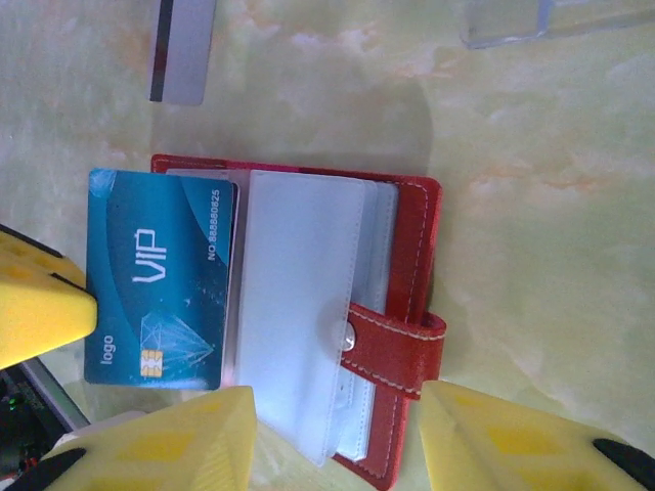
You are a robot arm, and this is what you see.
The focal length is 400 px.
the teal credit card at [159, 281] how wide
5.5 cm
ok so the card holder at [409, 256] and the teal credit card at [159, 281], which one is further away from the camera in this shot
the teal credit card
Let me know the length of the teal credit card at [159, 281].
8.5 cm
